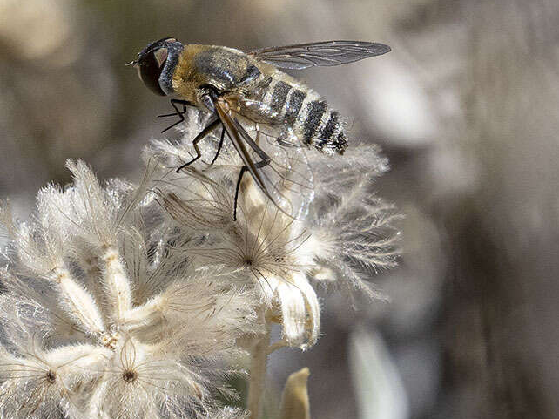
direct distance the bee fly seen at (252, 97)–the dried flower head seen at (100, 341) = 0.018 m
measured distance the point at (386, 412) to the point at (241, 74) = 0.027 m
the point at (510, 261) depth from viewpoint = 0.073 m
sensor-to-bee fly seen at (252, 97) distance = 0.075 m
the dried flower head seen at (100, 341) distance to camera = 0.064 m
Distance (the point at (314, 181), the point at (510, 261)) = 0.012 m
